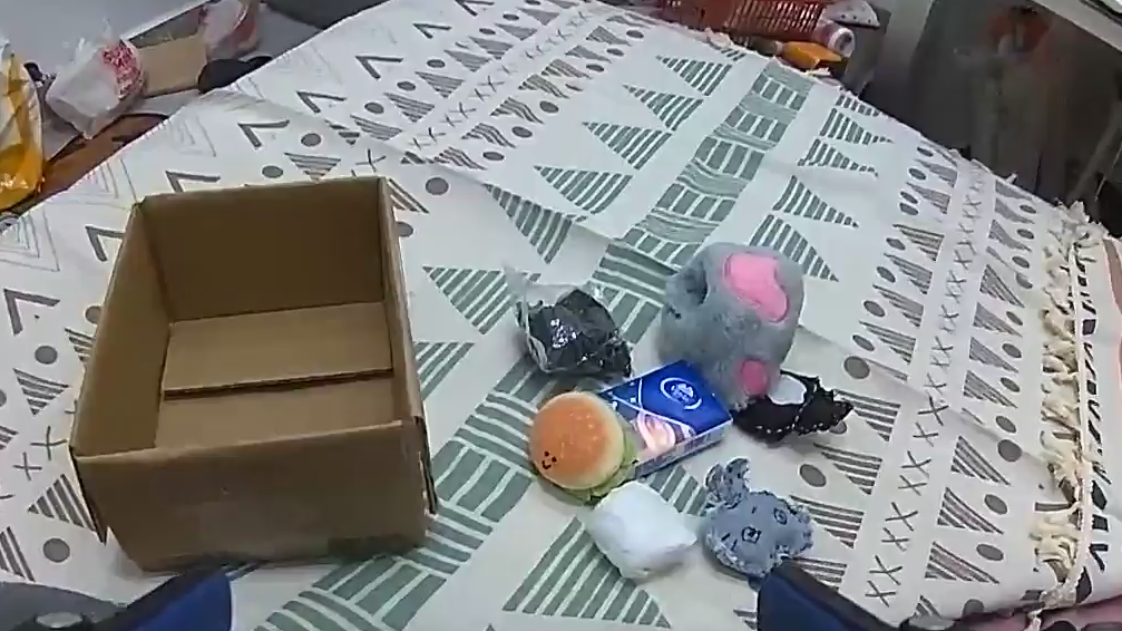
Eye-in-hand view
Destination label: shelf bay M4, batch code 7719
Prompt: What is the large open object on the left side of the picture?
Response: It is a cardboard box.

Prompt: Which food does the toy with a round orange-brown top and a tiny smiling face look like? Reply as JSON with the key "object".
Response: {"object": "burger"}

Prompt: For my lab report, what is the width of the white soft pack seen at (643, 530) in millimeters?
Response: 48

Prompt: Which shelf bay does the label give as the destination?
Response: Shelf bay M4

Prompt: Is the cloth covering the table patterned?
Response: Yes, the cloth has a printed pattern on it.

